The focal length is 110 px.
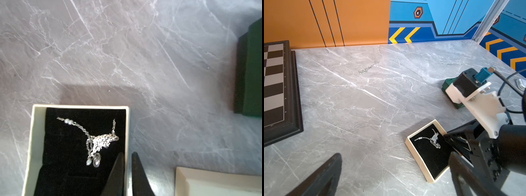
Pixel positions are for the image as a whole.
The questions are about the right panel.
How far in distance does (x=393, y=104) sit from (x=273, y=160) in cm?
26.4

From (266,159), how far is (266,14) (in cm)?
41.2

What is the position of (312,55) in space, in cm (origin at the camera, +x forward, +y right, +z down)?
(39.5, -29.5, -14.4)

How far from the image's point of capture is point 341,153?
0.752 feet

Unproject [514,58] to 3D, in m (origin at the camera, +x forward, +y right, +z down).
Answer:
(0.557, 0.617, -0.189)

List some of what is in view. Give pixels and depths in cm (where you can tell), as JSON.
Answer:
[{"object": "chessboard", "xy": [264, 85]}, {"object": "open box", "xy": [418, 161], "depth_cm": 22.3}]

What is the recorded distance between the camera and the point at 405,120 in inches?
11.44

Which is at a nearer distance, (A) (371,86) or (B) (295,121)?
(B) (295,121)

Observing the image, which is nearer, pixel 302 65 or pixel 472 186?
pixel 472 186

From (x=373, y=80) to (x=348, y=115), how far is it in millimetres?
132

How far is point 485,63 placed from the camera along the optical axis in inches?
20.15

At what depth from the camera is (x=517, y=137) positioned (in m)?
0.135

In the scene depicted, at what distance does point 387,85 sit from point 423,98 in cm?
12.1

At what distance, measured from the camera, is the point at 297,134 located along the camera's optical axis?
0.240 meters

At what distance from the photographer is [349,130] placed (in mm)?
258

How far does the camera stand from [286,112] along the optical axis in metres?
0.226

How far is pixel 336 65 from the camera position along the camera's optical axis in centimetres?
38.1

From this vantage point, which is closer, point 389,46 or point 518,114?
point 518,114
